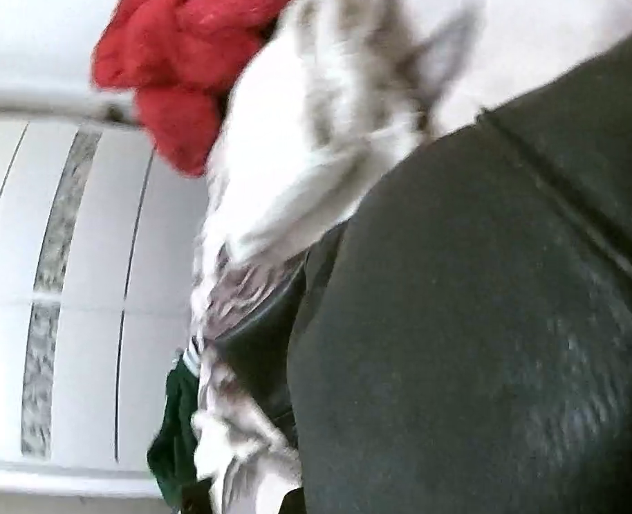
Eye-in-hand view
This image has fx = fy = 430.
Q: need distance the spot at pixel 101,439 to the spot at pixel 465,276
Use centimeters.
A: About 210.9 cm.
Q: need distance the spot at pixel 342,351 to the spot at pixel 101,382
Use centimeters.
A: About 203.8 cm.
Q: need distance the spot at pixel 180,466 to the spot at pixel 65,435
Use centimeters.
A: About 121.3 cm.
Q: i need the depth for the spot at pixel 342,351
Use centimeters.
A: Looks like 8.0 cm.
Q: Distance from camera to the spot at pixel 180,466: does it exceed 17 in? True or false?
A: true
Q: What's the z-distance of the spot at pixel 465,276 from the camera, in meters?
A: Its depth is about 0.061 m.
